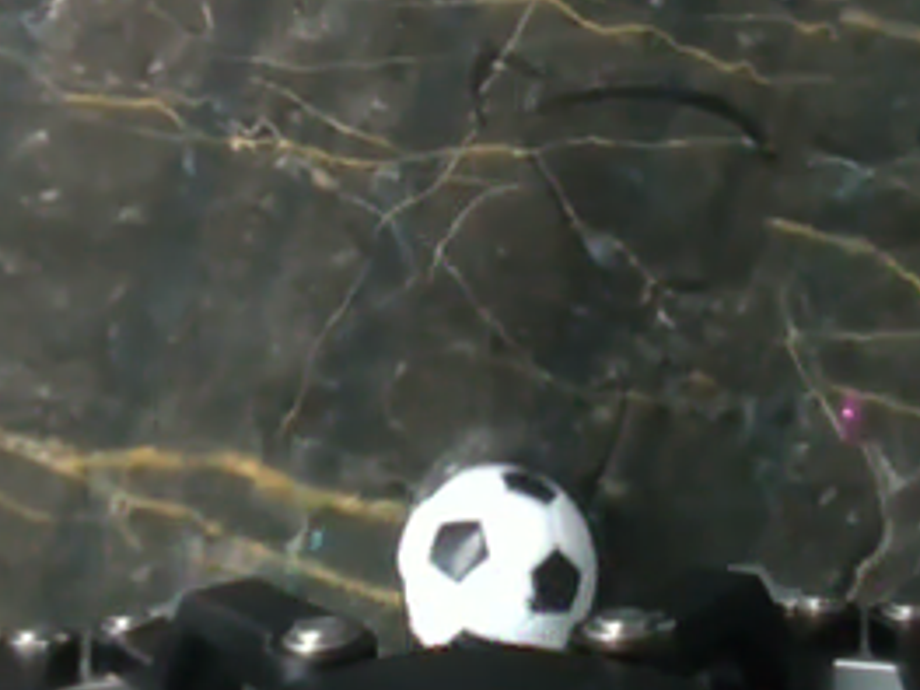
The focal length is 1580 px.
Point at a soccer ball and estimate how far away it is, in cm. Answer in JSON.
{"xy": [494, 551], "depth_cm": 26.9}
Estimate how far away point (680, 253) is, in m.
0.298
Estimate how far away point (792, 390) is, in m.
0.298
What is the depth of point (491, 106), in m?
0.300
